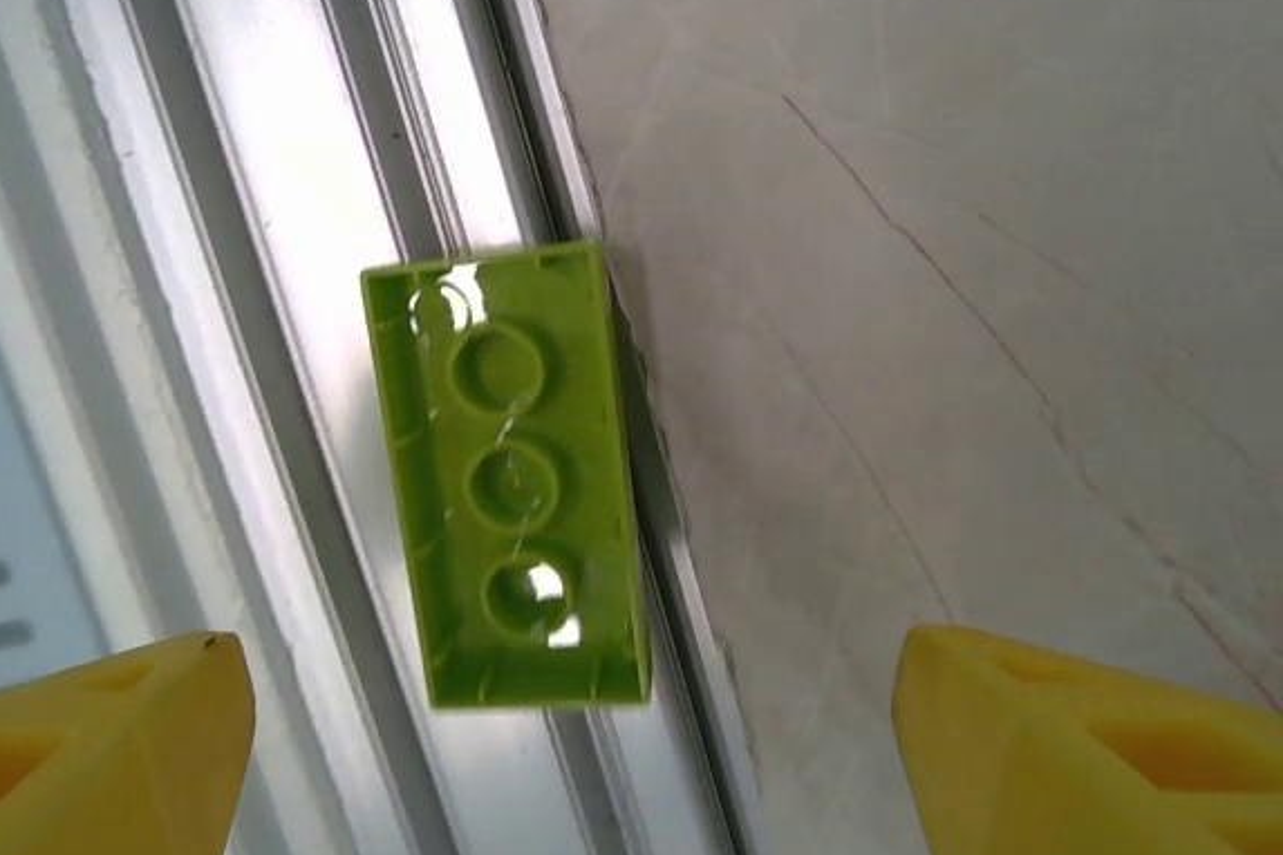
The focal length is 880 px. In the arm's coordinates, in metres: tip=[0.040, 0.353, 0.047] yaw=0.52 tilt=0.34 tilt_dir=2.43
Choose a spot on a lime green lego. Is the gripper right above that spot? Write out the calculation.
Lime green lego: at (504, 480)
Spot straight below the gripper: (593, 566)
Gap right in the image ≈ -0.013 m
Gap up in the image ≈ 0.012 m
Image right, in the arm's axes = (cos(yaw), sin(yaw)) = (cos(0.52), sin(0.52)) = (0.868, 0.497)
Image up, in the arm's axes = (-sin(yaw), cos(yaw)) = (-0.497, 0.868)
Move = gap right × image right + gap up × image up = -0.013 × (0.868, 0.497) + 0.012 × (-0.497, 0.868) = (-0.017, 0.004) m
Goal = tip + move = (0.040, 0.353) + (-0.017, 0.004) = (0.023, 0.357) m
Distance to move = √((-0.017)² + 0.004²) = 0.017 m
Lined up (within 0.02 m)? 0.017 < 0.02, so yes
